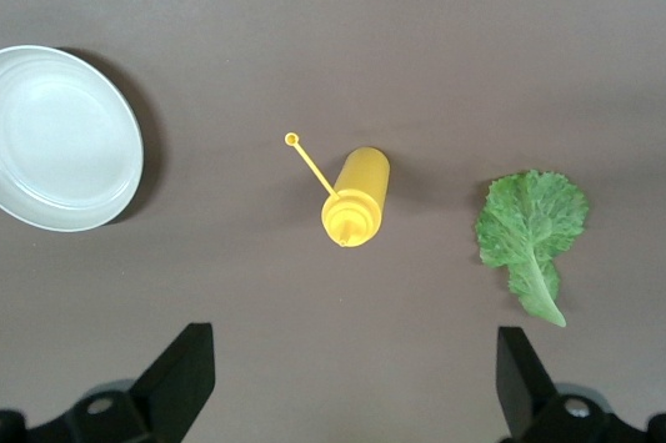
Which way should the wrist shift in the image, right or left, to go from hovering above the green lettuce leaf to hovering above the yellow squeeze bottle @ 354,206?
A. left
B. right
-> A
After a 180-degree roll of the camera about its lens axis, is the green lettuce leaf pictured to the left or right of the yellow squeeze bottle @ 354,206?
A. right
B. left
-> B
